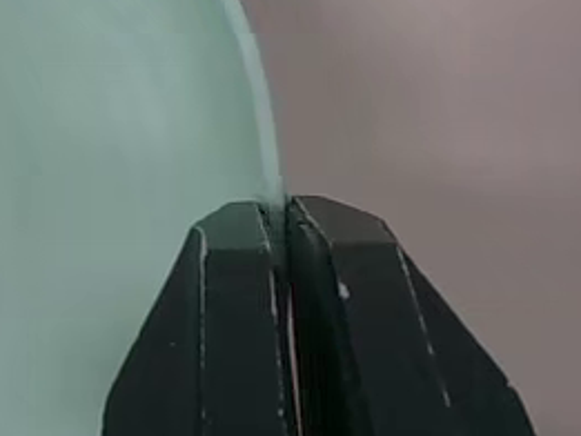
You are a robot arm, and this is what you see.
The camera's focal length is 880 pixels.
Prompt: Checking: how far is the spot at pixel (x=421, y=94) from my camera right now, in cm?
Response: 15.7 cm

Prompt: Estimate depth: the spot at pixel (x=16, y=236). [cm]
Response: 12.8 cm

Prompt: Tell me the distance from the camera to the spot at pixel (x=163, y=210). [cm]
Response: 12.4 cm

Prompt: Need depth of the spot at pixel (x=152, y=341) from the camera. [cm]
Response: 7.4 cm

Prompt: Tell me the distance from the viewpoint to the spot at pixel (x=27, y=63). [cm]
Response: 13.2 cm

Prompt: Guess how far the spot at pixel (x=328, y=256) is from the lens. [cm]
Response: 8.4 cm

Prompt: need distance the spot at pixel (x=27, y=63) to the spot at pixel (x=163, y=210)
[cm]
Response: 3.3 cm

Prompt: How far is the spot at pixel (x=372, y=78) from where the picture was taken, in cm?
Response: 15.8 cm

